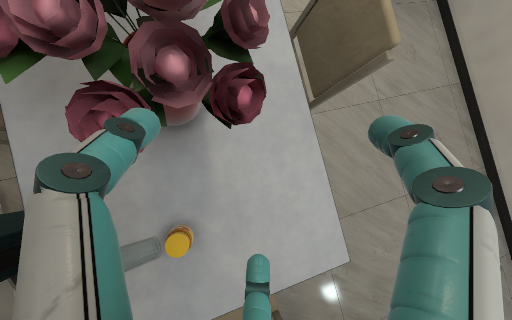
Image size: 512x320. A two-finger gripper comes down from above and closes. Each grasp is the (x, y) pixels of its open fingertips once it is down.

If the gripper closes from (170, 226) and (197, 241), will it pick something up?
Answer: Yes

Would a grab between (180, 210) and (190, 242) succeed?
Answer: No

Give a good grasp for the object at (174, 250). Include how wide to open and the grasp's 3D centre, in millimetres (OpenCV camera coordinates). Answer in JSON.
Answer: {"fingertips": [[163, 234], [195, 245]], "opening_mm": 87, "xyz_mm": [-200, 210, 562]}

